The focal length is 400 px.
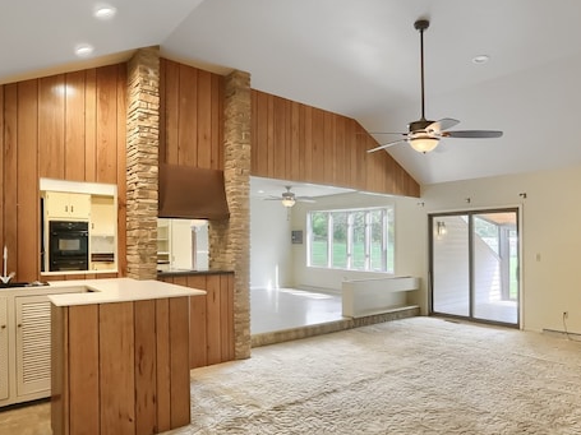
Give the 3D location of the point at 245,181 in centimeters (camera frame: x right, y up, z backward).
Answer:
(-54, 45, -524)

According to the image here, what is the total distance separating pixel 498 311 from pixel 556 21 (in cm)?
518

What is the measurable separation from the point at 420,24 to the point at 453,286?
538 centimetres

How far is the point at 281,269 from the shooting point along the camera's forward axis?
12.4 m

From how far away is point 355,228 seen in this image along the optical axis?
1079cm

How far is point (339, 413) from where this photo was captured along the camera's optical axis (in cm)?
334

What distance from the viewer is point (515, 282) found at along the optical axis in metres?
6.62

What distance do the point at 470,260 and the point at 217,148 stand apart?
4.98m

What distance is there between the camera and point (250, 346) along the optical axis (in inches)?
217

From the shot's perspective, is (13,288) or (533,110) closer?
(13,288)

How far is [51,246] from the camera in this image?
4.51 meters

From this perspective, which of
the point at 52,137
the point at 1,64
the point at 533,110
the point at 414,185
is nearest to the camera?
the point at 1,64

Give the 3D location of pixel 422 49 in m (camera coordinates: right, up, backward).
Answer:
(1.30, 1.65, -3.90)

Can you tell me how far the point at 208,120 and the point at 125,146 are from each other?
103 centimetres

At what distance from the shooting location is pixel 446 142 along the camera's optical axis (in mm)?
6547

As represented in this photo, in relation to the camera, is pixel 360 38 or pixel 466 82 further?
pixel 466 82

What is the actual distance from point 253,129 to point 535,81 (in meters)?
3.66

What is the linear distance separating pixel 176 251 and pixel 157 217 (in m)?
3.59

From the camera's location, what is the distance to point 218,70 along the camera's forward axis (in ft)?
17.2

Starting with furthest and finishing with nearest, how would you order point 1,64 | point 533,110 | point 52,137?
1. point 533,110
2. point 52,137
3. point 1,64

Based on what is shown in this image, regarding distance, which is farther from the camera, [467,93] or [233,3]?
[467,93]

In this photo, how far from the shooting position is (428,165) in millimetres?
7354

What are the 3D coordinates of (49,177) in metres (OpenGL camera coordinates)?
(-2.39, 0.38, -4.35)
